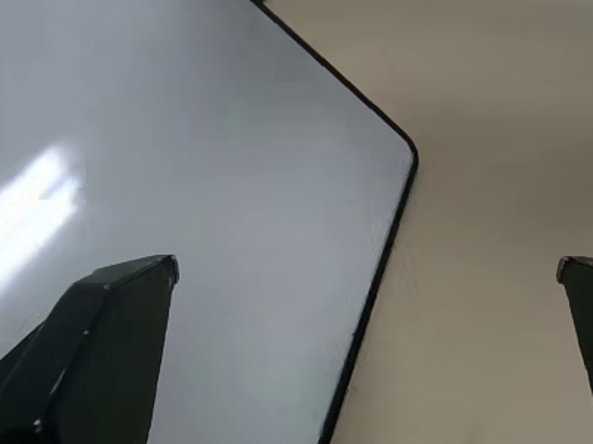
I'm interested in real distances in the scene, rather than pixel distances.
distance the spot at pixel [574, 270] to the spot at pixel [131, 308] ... 2.9 inches
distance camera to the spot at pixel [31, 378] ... 2.5 inches
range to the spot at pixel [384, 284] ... 10.3 inches
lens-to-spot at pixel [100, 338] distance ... 2.7 inches
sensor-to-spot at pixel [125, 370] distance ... 3.0 inches
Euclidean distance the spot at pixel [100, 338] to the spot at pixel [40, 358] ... 0.3 inches
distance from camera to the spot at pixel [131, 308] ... 3.2 inches
